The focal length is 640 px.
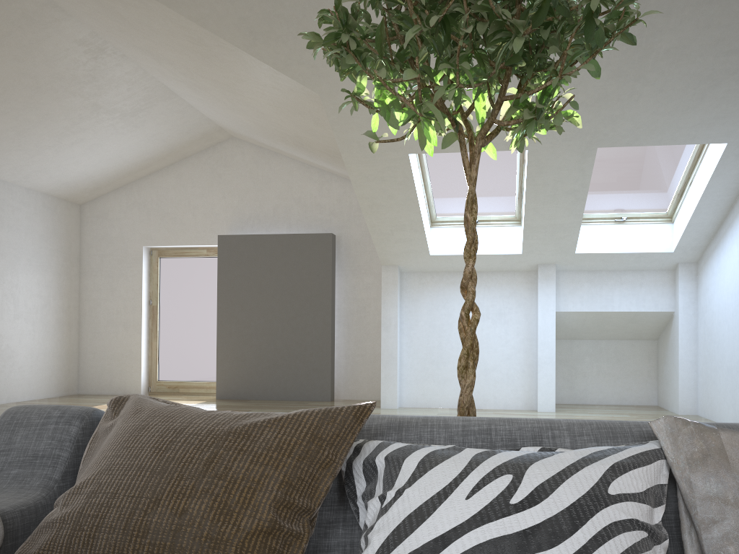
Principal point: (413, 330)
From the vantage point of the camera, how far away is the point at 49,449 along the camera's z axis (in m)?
1.24

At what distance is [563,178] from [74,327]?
7.25 meters

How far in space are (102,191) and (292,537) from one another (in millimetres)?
9587

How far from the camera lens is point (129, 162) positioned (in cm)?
868

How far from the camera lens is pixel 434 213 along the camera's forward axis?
7.25 m

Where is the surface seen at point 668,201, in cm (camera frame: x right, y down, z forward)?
(271, -137, 682)

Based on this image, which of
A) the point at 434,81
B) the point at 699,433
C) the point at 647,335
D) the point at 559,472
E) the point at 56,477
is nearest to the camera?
the point at 559,472

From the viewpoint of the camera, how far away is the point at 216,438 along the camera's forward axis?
104 centimetres

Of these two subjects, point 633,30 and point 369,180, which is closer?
point 633,30

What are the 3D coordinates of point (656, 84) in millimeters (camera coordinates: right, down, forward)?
(1808, -1835, 4775)

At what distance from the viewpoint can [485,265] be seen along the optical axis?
7.57m

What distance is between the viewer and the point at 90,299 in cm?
934

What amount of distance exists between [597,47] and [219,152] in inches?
331

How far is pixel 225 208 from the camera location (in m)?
9.08

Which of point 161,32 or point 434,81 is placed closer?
point 434,81

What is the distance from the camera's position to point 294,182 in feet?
29.3

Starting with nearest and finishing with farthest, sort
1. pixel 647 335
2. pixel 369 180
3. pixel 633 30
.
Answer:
pixel 633 30 → pixel 369 180 → pixel 647 335

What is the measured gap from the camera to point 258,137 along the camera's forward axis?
828cm

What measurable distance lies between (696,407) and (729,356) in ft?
3.78

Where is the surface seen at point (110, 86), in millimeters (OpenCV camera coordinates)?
(-3268, -2617, 6890)

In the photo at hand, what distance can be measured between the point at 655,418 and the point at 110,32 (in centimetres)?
652

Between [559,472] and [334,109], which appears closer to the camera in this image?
[559,472]

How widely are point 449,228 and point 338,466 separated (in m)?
6.50
